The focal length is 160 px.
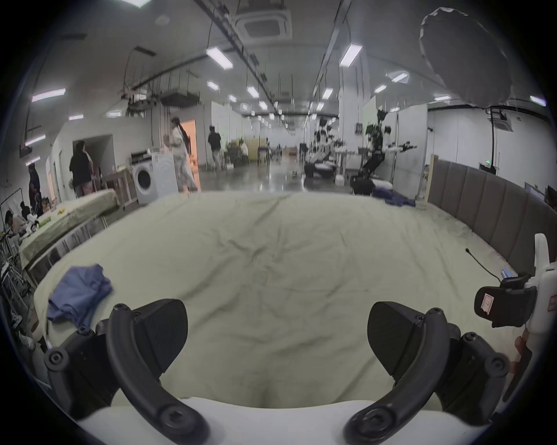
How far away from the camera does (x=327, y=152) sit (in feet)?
13.061

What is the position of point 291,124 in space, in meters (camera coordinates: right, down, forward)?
(0.569, -4.459, 6.577)

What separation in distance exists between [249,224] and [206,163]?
7.219 m

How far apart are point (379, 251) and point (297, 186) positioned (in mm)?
3019

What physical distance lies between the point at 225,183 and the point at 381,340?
4.130 meters

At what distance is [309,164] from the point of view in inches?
156.54

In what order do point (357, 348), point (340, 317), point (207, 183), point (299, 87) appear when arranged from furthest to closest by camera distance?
point (299, 87) → point (207, 183) → point (340, 317) → point (357, 348)

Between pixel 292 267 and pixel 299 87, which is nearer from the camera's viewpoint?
pixel 292 267

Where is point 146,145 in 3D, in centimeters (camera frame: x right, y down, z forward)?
(-599.6, -354.9, 533.3)

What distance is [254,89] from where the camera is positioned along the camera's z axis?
5.891 m

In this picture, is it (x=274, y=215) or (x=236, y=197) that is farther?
(x=236, y=197)

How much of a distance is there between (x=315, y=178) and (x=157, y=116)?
7503mm

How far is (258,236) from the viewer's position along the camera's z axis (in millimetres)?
496

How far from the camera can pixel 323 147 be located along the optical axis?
3800 mm

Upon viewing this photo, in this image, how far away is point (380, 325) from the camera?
6.9cm

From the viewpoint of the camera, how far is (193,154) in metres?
6.414

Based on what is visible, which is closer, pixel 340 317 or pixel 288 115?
pixel 340 317

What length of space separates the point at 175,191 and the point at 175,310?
3205mm

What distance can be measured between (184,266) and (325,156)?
455.7cm

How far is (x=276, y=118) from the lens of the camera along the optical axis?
6.485 m

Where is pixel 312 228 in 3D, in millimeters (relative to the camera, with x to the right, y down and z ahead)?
(114, 17, 553)

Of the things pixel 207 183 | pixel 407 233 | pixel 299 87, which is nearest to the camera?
pixel 407 233

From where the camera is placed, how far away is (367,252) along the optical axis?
0.417m
